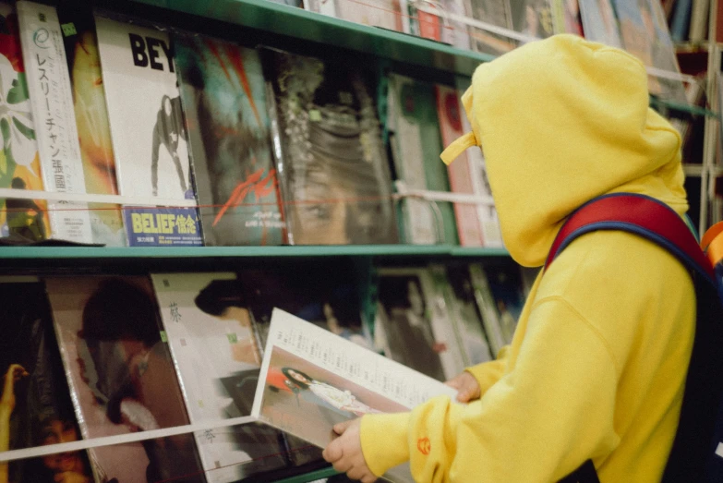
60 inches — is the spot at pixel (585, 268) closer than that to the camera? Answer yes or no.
Yes
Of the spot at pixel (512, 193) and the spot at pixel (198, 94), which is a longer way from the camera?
The farther one is the spot at pixel (198, 94).
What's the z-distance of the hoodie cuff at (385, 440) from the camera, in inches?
The camera is 40.9 inches from the hoodie cuff at (385, 440).
